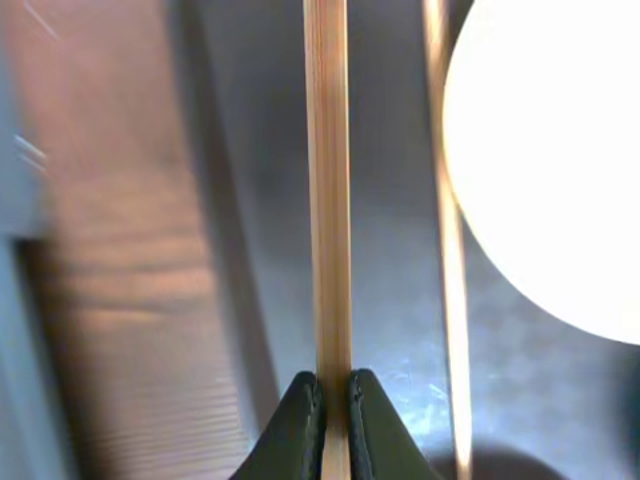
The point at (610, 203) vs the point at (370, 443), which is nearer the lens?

point at (370, 443)

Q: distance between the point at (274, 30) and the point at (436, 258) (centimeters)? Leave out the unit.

12.5

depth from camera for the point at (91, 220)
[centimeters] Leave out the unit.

20.2

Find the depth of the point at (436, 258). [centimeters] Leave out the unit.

19.2

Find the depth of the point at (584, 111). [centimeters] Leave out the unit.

18.5

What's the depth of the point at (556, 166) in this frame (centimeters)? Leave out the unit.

18.7

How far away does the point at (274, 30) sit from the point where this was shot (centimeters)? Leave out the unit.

19.3

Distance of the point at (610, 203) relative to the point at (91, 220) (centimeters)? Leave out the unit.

23.4

